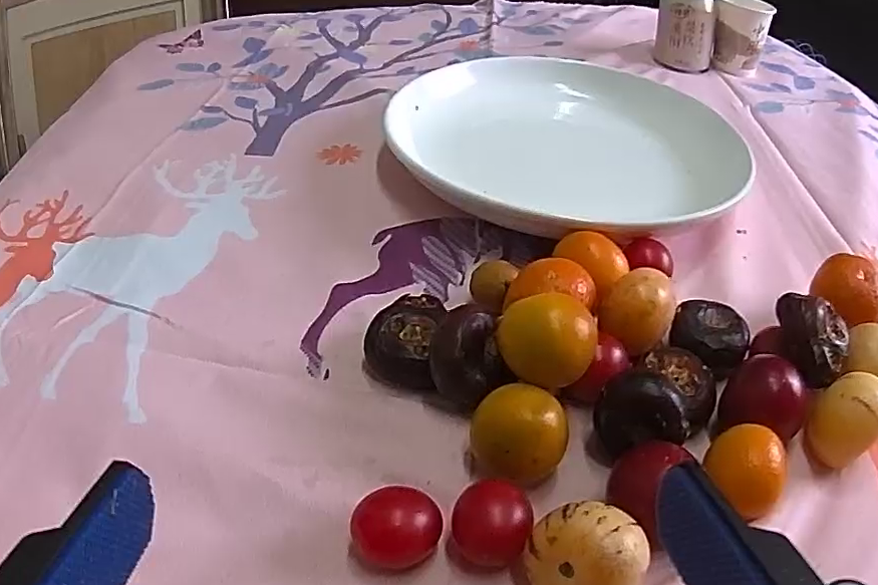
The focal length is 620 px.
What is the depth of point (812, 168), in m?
0.42
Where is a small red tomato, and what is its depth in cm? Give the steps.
Position in the image: (392, 521)
Edge pixels: (350, 527), (442, 527)
Apparent size = 442 - 350 = 92 px
Real size ~ 3.1 cm
Depth = focal length * real size / apparent size = 620 * 3.1 / 92 = 20.9 cm
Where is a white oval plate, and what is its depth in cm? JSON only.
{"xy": [538, 144], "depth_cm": 43.5}
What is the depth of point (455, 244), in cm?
35.6
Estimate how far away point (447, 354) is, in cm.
24.7
